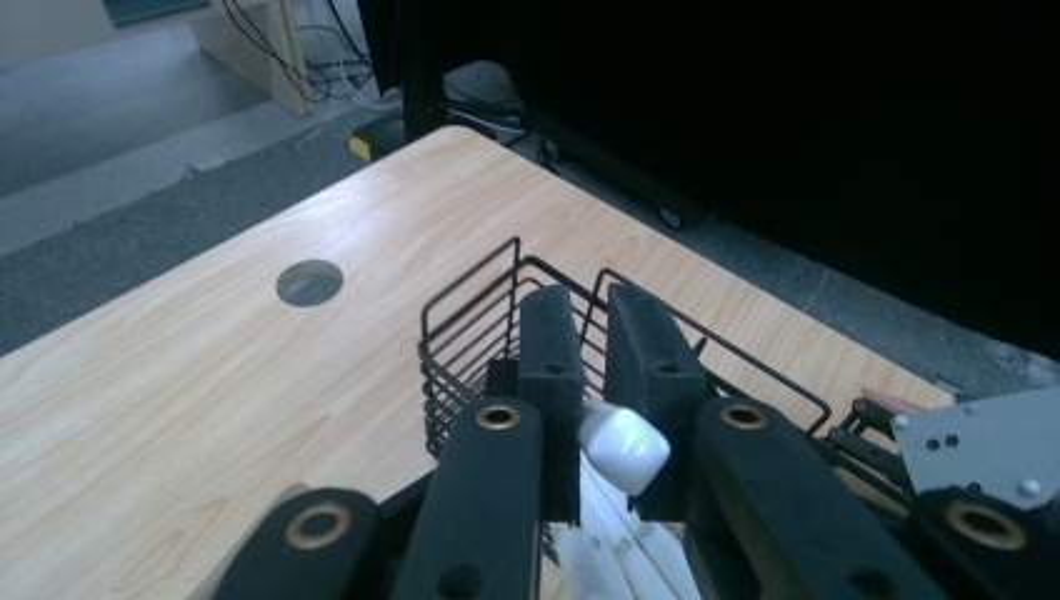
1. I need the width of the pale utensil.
13 millimeters
